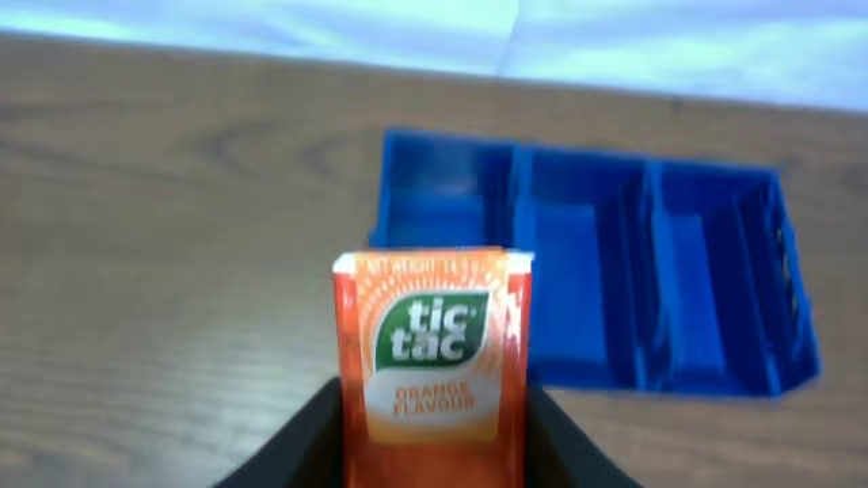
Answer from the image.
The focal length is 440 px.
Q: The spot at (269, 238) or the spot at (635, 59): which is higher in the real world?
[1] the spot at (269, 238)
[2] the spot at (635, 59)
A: [2]
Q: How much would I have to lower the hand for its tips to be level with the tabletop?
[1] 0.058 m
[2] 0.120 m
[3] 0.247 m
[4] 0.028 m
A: [3]
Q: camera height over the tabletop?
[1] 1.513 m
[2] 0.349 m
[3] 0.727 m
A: [2]
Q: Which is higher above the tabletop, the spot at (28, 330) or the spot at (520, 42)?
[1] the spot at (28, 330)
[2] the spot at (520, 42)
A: [2]
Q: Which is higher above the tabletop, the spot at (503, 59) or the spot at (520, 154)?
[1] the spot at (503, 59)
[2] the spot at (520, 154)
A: [2]
